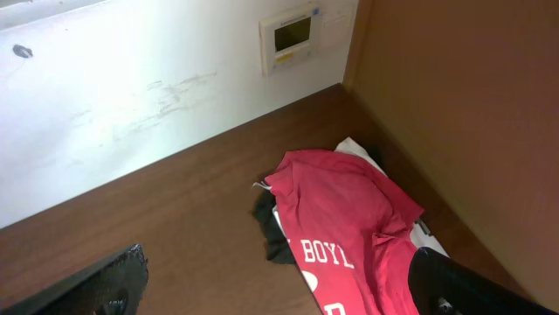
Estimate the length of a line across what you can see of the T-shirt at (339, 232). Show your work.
Physical size: about 23.7 cm
Endpoints: (285, 232), (409, 232)
Size in the image = 409 - 285 = 124 px
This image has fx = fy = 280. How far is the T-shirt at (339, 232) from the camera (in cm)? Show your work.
Distance from the camera = focal length * physical size / size in the image = 280 * 23.7 / 124 = 53.5 cm
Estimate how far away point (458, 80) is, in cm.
49.0
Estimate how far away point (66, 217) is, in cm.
60.1
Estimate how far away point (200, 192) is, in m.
0.63
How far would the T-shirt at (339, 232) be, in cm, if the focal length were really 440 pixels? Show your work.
Distance from the camera = focal length * physical size / size in the image = 440 * 23.7 / 124 = 84.1 cm
